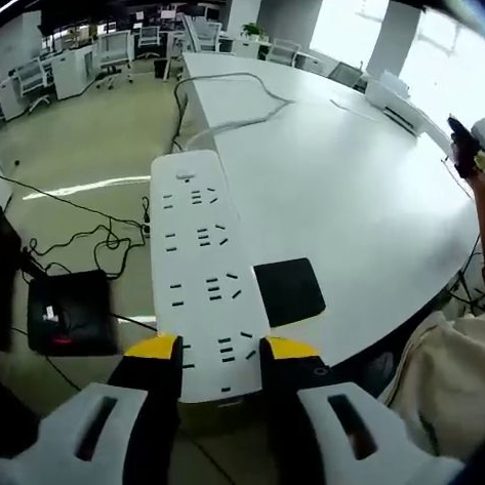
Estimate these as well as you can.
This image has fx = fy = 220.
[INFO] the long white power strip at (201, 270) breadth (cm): 7.0
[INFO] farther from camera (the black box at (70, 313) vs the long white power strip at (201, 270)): black box
